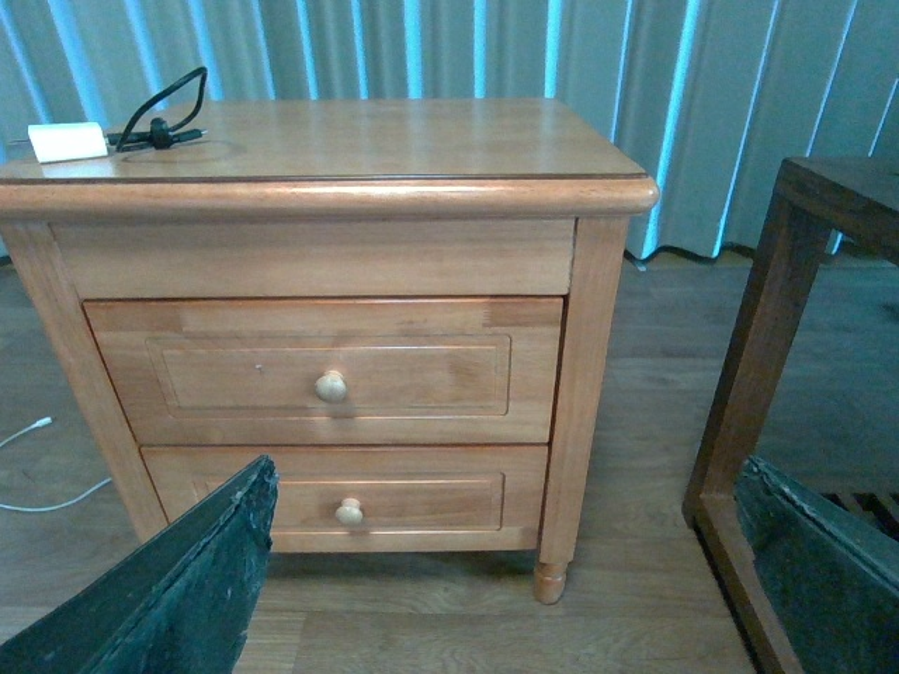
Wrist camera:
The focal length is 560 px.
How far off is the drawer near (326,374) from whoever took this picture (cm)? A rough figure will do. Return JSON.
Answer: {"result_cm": 47}
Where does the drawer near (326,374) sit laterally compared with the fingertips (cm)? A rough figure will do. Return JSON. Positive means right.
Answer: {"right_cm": -11}
